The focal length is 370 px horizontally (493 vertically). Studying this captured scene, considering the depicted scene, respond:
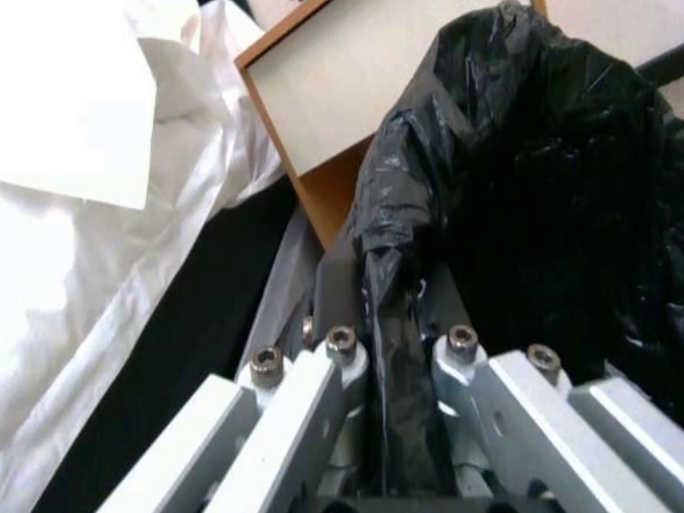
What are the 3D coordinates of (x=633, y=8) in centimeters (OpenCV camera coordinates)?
(54.3, -34.6, 67.9)

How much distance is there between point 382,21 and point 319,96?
118 millimetres

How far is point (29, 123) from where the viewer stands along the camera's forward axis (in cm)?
28.5

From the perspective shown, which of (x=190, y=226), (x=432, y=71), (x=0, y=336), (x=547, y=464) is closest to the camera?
(x=547, y=464)

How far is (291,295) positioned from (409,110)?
19.52 inches

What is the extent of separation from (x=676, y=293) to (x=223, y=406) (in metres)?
0.215

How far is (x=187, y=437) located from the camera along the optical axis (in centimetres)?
7.2

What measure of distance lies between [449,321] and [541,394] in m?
0.032

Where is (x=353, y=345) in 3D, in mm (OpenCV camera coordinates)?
(3, 17, 96)

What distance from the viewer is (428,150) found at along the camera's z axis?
0.421 ft

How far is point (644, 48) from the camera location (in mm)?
705

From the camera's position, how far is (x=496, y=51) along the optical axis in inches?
5.64

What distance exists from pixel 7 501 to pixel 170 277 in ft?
0.633

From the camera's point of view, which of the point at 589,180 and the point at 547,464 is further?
the point at 589,180

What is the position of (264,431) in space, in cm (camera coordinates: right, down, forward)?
(-1.5, 2.5, 7.2)

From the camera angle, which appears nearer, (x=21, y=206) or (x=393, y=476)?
(x=393, y=476)

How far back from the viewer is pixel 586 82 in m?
0.156

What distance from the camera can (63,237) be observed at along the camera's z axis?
0.312m

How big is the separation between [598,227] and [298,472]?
0.184 metres

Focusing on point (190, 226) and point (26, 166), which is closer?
point (26, 166)

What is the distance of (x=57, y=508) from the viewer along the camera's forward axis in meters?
0.300

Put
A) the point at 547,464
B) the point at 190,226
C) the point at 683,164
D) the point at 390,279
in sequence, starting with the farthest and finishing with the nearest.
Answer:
the point at 190,226 > the point at 683,164 > the point at 390,279 > the point at 547,464

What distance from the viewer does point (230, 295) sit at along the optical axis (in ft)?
1.770
